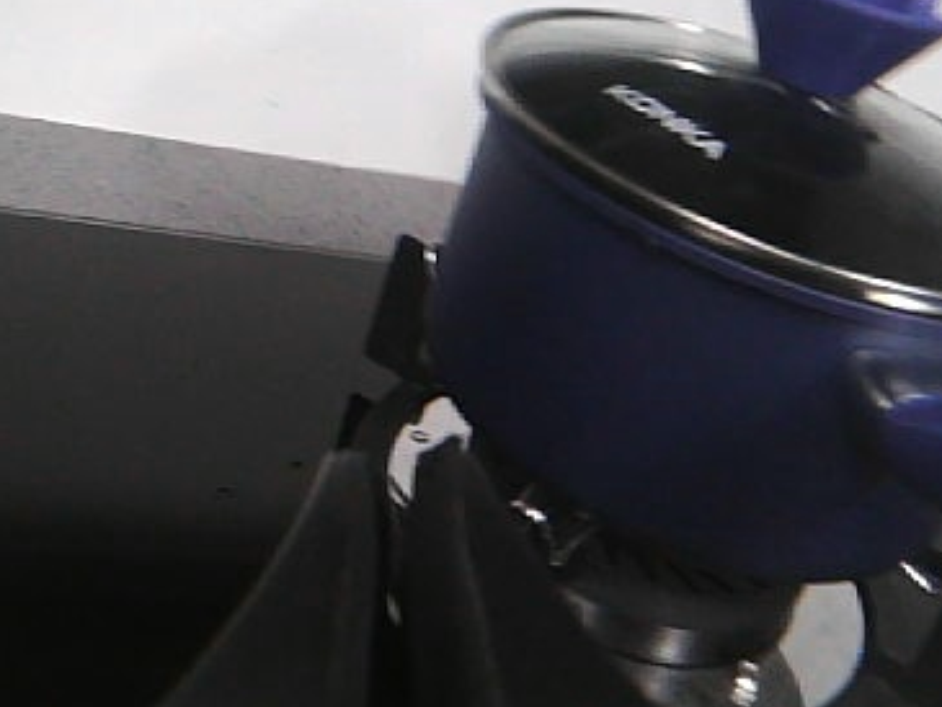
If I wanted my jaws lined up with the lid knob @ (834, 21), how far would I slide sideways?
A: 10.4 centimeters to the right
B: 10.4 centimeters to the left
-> A
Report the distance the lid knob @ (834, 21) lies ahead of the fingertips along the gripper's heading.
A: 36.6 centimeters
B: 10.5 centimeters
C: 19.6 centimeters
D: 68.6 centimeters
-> C
